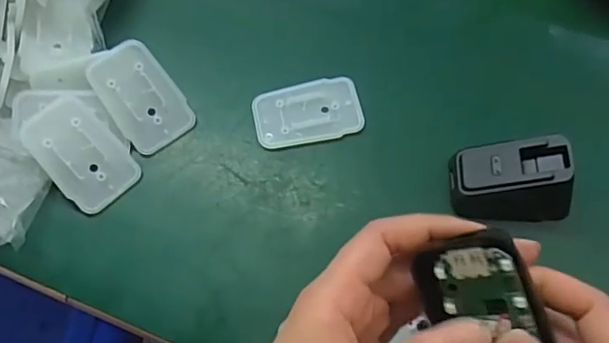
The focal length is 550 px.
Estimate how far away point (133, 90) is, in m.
0.355
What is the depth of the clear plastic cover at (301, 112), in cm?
36.4
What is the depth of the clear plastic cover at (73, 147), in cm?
34.4
